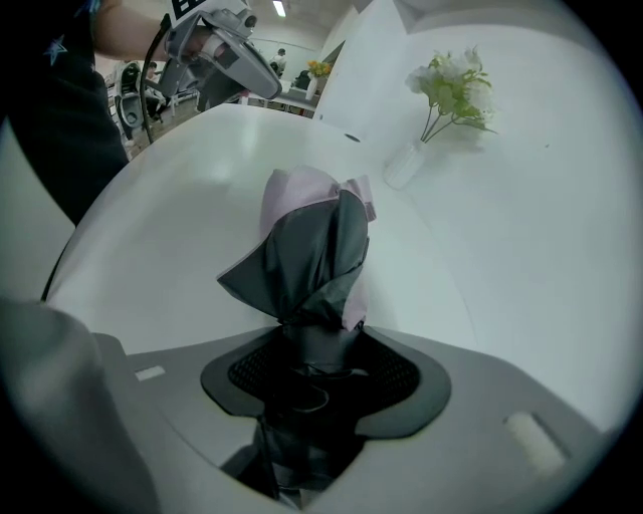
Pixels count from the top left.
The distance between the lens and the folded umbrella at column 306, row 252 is 96 millimeters.
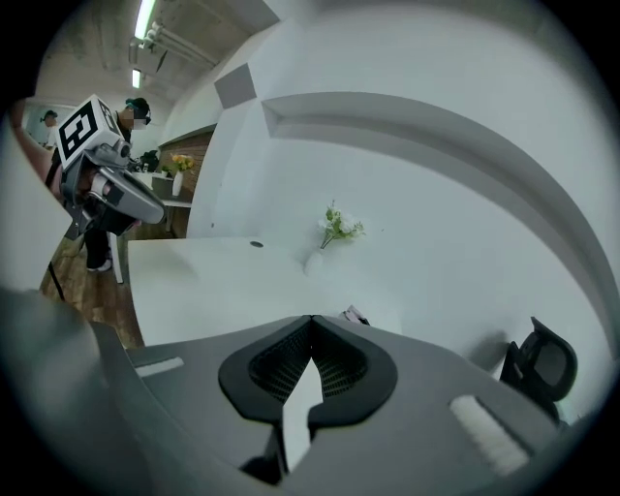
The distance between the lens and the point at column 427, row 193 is 423 millimeters.
